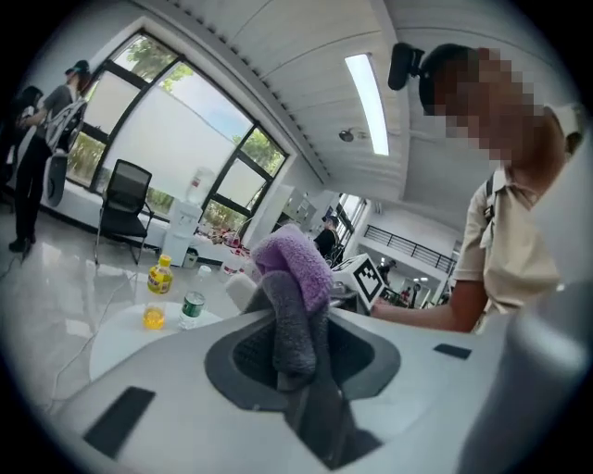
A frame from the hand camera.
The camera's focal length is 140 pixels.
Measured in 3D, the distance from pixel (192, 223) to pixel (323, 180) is 3.11 meters.
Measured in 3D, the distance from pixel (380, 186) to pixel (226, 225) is 3.29 meters.
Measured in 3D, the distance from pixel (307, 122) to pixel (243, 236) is 2.51 meters.
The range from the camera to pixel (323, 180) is 3.47 meters.
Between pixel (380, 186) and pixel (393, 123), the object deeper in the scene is pixel (380, 186).
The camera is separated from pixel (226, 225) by 2.52 meters.
